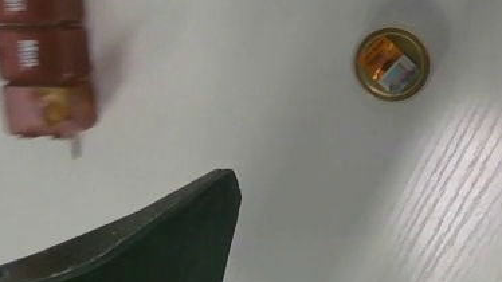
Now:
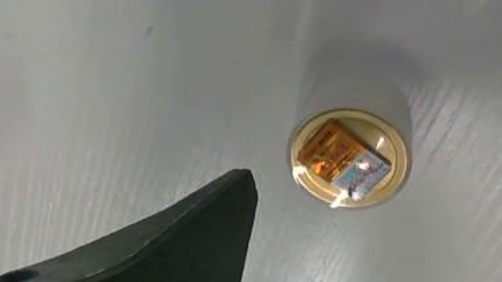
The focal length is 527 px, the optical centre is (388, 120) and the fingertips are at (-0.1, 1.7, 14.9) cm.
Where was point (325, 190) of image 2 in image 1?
[374, 86]
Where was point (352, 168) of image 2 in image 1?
[393, 70]
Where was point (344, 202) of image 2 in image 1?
[386, 94]
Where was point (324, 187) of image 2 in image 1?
[373, 84]
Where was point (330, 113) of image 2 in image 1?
[382, 31]
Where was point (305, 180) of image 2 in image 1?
[361, 79]
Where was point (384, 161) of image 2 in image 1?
[415, 64]
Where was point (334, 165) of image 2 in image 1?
[381, 68]
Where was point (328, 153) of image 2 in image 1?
[377, 60]
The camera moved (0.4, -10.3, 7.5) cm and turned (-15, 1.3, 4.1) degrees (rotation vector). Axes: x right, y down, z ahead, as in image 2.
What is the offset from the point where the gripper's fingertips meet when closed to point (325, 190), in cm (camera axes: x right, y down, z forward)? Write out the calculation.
Same point in image 1: (374, 86)
Lens distortion: small
With the camera's turn undone = (374, 86) rotated by (15, -1.3, -4.1) degrees = (353, -57)
Parallax in y = -57 - 190 = -247 px
Pixels from centre = -57 - 120 = -177 px
Depth = (focal length × move down - pixels from centre × move ahead) / parallax = (527 × (-10.3) - (-177) × 7.5) / (-247) = (-5428.1 - (-1327.5)) / (-247) = -4100.6 / (-247) = 16.6 cm
Right of the camera = (x - centre x) × depth / focal length = (325 - 388) × 16.6 / 527 = -2.0 cm
Down from the camera = (y - centre y) × depth / focal length = (190 - 120) × 16.6 / 527 = 2.2 cm
Offset = (right, down, depth) - fingertips = (-2.0, 2.2, 16.6) - (-0.1, 1.7, 14.9) = (-1.9, 0.5, 1.7) cm
Between the fingers? maybe
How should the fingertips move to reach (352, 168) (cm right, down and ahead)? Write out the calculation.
Same point in image 1: (393, 70)
Lens distortion: small
With the camera's turn undone = (393, 70) rotated by (15, -1.3, -4.1) degrees = (372, -76)
Parallax in y = -76 - 168 = -244 px
Pixels from centre = -76 - 120 = -196 px
Depth = (focal length × move down - pixels from centre × move ahead) / parallax = (527 × (-10.3) - (-196) × 7.5) / (-244) = (-5428.1 - (-1470)) / (-244) = -3958.1 / (-244) = 16.2 cm
Right of the camera = (x - centre x) × depth / focal length = (352 - 388) × 16.2 / 527 = -1.1 cm
Down from the camera = (y - centre y) × depth / focal length = (168 - 120) × 16.2 / 527 = 1.5 cm
Offset = (right, down, depth) - fingertips = (-1.1, 1.5, 16.2) - (-0.1, 1.7, 14.9) = (-1.0, -0.2, 1.3) cm
Between the fingers? maybe
